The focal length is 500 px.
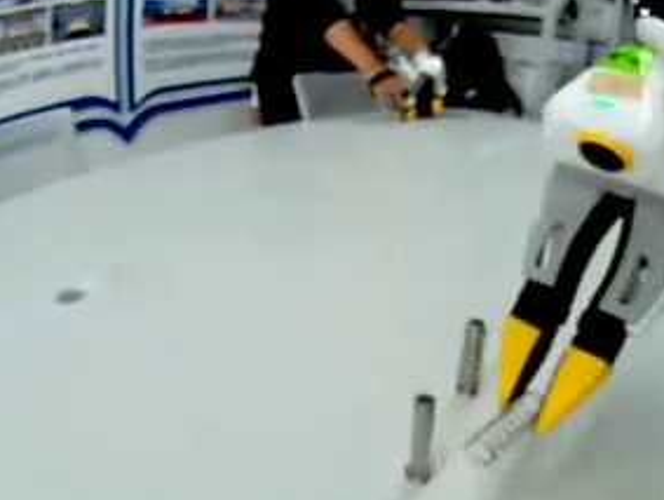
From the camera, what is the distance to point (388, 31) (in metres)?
1.57

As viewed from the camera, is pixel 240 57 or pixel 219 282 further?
pixel 240 57

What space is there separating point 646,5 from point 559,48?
11.171ft

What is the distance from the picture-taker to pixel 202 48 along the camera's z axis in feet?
7.72

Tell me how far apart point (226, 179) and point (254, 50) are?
1.99 m

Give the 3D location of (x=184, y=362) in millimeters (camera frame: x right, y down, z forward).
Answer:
(-118, 85, 374)

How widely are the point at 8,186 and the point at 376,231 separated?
79.8 cm

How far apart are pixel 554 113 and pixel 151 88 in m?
2.36

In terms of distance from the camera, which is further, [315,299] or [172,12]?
[172,12]

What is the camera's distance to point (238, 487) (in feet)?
0.85

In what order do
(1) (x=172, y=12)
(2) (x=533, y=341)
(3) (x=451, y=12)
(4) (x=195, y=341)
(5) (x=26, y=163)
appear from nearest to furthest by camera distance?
(2) (x=533, y=341) < (4) (x=195, y=341) < (5) (x=26, y=163) < (1) (x=172, y=12) < (3) (x=451, y=12)

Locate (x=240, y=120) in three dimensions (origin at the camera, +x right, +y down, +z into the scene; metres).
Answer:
(-0.518, -0.713, 2.666)

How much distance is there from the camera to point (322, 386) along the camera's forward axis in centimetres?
34.4

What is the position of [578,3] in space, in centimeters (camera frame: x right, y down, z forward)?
(131.1, -146.0, 233.9)

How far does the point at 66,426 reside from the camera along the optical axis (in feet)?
1.00

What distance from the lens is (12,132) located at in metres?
0.88

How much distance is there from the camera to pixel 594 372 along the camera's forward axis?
202 millimetres

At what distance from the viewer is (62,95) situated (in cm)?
188.0

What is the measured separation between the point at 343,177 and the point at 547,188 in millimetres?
638

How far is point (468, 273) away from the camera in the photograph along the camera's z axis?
1.661 feet

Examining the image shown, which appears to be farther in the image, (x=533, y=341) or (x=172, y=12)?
(x=172, y=12)

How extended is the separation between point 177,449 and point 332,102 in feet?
4.67

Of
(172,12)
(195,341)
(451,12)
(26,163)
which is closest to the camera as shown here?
(195,341)
